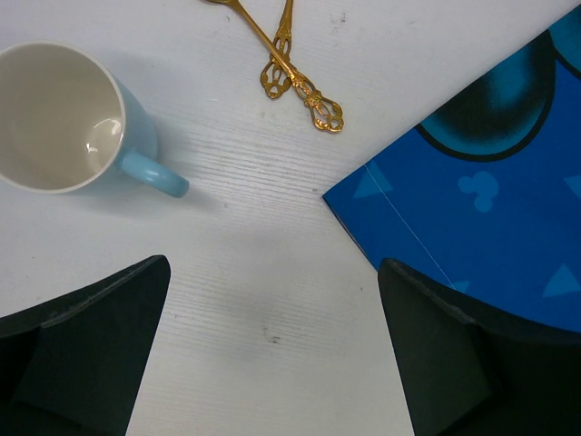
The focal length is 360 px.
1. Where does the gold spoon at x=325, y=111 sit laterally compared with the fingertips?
right 3.7 centimetres
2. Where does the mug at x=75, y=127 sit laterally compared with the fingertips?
left 15.2 centimetres
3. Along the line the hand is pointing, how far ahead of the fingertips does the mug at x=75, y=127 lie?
13.8 centimetres
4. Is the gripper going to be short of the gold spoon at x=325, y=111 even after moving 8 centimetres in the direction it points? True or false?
true
